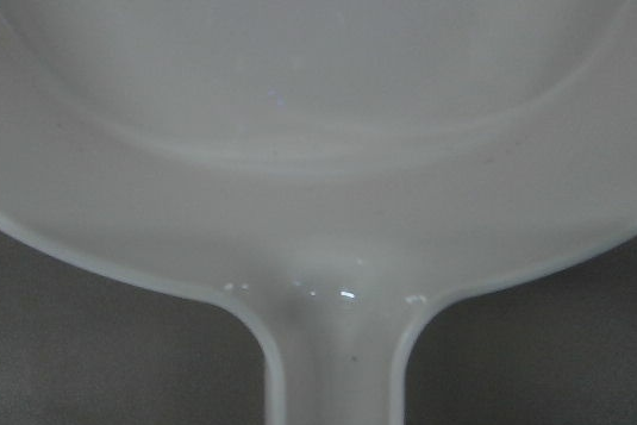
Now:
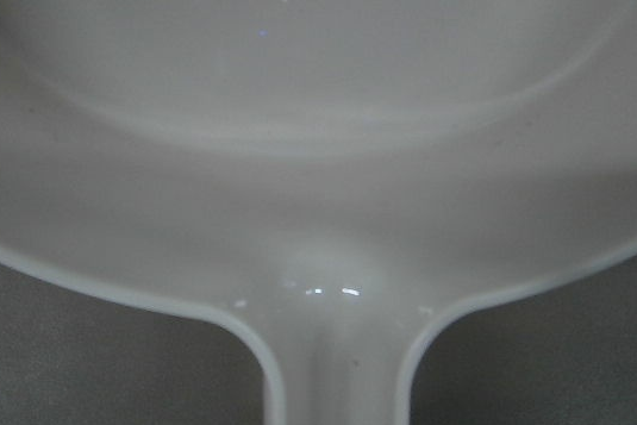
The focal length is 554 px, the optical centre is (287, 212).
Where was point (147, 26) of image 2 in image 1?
out of view
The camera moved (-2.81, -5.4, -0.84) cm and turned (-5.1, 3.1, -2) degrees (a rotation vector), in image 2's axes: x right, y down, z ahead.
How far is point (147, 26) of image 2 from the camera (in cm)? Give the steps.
In image 1: out of view, so can't triangulate
Estimated depth ≈ 15.0 cm
